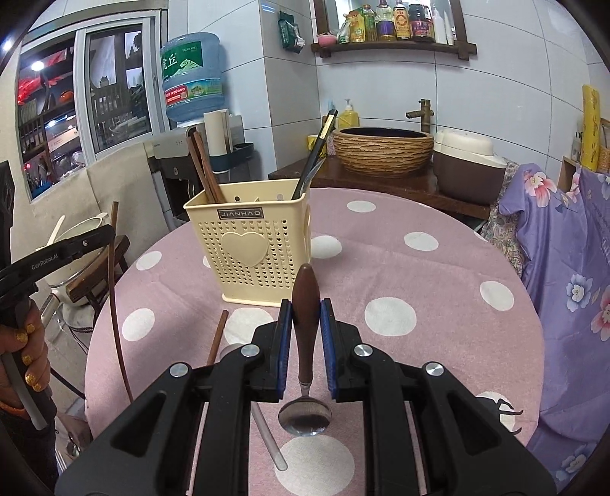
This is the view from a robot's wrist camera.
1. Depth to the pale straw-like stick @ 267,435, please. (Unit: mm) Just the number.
167
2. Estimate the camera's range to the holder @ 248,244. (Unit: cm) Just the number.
25.8
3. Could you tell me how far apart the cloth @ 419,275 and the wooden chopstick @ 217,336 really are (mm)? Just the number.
306
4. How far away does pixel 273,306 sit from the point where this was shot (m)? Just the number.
0.313
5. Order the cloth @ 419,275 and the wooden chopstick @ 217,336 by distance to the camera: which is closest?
wooden chopstick
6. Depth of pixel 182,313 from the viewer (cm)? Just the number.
30.8
